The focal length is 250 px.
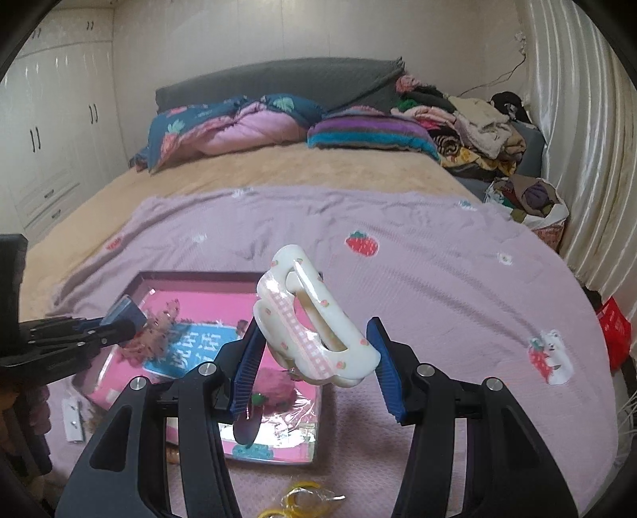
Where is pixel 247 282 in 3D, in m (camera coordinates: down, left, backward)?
(0.029, 0.094, -0.325)

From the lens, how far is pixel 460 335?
251 mm

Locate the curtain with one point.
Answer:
[585, 132]

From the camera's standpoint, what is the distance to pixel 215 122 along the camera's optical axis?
1014mm

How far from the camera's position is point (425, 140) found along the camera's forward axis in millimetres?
981

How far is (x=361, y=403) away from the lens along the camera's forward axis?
20.4 centimetres

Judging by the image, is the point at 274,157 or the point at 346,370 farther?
the point at 274,157

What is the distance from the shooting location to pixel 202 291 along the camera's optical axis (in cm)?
33.5

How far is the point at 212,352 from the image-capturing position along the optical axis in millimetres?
254

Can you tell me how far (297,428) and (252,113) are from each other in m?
1.35

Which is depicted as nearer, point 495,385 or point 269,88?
point 495,385

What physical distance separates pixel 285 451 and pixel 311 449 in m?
0.02

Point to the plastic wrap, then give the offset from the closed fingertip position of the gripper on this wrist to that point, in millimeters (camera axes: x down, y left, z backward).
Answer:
[279, 422], offset (115, 36, -63)

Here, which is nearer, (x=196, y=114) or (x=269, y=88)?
(x=196, y=114)

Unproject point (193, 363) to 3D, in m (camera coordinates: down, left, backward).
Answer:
(0.118, 0.142, -0.240)

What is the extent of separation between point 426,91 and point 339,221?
5.417 ft

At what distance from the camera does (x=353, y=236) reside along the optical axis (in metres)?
0.43

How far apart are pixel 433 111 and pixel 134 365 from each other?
1751 mm

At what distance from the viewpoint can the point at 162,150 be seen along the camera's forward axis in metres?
1.01
